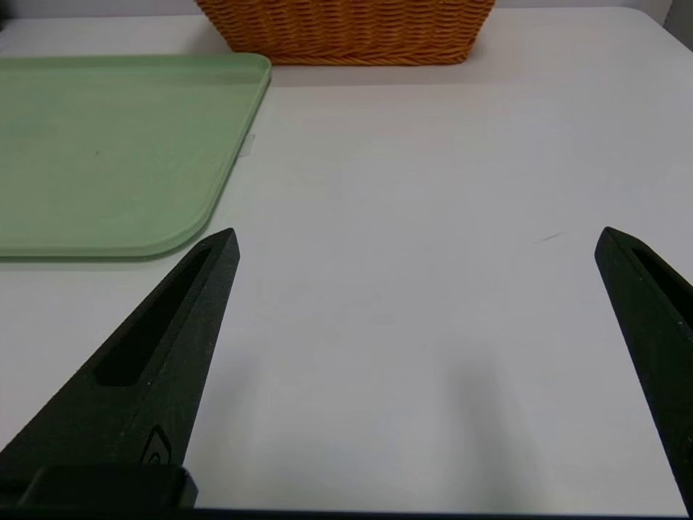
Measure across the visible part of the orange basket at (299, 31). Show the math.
Actual size ≈ 23.2 cm
Opposite edges: (220, 32), (478, 32)
Size in pixels = 478 − 220 = 258 px
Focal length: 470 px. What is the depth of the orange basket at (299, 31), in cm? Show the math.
Distance from the camera = focal length × actual size ÷ size in pixels = 470 × 23.2 ÷ 258 = 42.3 cm
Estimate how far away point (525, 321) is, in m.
0.224
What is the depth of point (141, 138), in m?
0.348
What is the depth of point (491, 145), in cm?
33.5
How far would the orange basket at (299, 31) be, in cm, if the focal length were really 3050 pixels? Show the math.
Distance from the camera = focal length × actual size ÷ size in pixels = 3050 × 23.2 ÷ 258 = 274.3 cm
